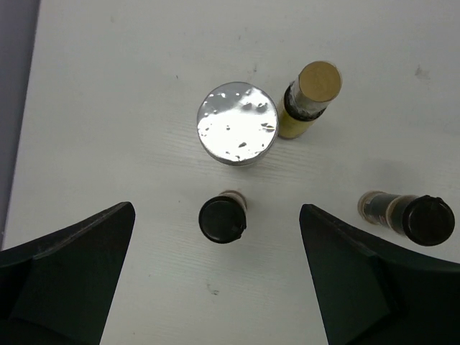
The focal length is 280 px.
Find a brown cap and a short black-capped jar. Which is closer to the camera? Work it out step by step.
Brown cap: pixel (310, 100), depth: about 18.9 cm
Short black-capped jar: pixel (222, 219), depth: about 23.4 cm
Comparison: 18.9 < 23.4
Answer: brown cap
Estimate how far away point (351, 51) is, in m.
0.326
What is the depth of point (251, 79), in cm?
33.5
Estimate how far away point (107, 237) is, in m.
0.118
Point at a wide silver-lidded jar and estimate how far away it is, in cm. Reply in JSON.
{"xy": [237, 123], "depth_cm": 18.8}
